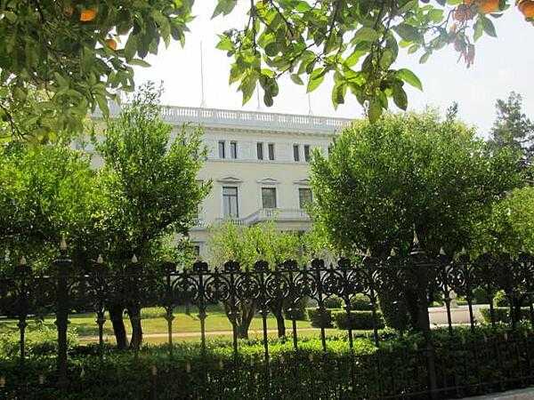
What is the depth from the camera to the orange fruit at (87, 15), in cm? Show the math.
Edge pixels: (80, 15), (96, 15)
Physical span across the line of sight: about 9.8 cm
Span in pixels = 96 - 80 = 16 px
Focal length: about 530 px
Distance = focal length * physical span / span in pixels = 530 * 9.8 / 16 = 324.6 cm
